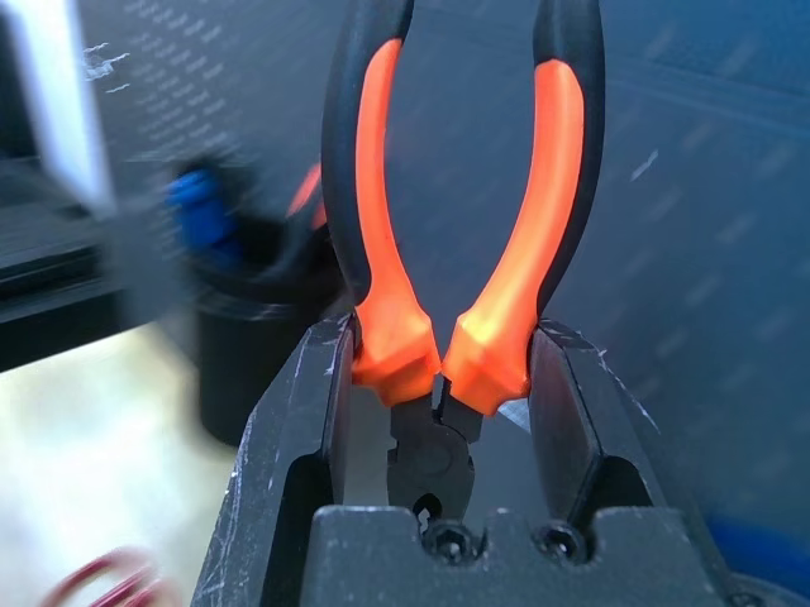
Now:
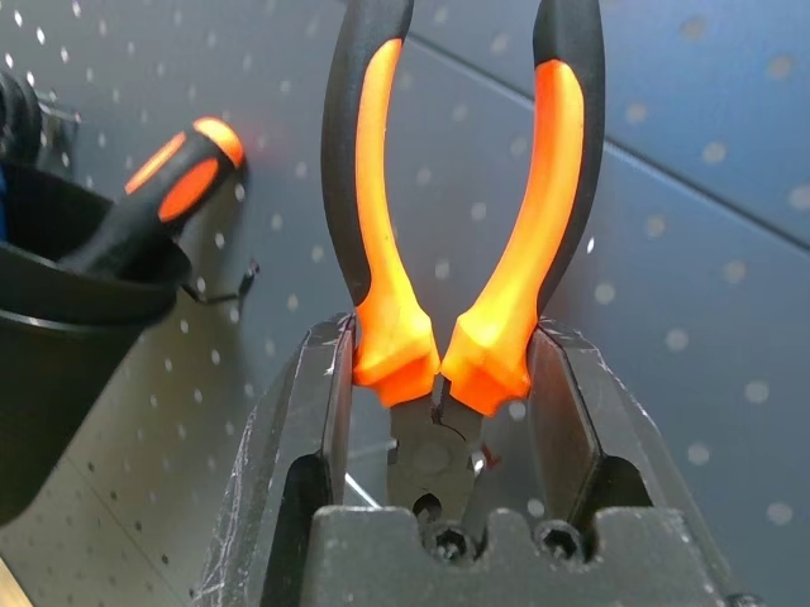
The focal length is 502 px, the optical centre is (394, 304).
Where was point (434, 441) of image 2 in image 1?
moved
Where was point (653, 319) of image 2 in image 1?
[692, 222]
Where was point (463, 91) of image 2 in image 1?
[500, 72]
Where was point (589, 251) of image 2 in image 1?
[627, 177]
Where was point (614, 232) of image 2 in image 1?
[644, 157]
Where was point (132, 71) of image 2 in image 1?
[263, 121]
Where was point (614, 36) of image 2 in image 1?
out of view
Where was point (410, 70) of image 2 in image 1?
[456, 65]
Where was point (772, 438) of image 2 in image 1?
out of view
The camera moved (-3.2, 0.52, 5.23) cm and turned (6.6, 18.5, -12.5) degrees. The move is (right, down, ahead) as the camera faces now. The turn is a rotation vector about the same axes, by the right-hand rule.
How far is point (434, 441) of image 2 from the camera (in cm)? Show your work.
Match in image 1: it moved, so can't triangulate
Estimated depth ≈ 13.4 cm
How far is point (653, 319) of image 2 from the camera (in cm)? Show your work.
Match in image 1: (692, 222)
Lens distortion: small
With the camera's turn undone = (692, 222) rotated by (-6.6, -18.5, 12.5) degrees = (506, 328)
Parallax in x = 506 − 653 = -147 px
Pixels from centre = 506 − 394 = 112 px
Depth = (focal length × move right − pixels from centre × move ahead) ÷ parallax = (502 × (-3.2) − 112 × 5.23) ÷ (-147) = (-1606.4 − 585.76) ÷ (-147) = -2192.16 ÷ (-147) = 14.9 cm
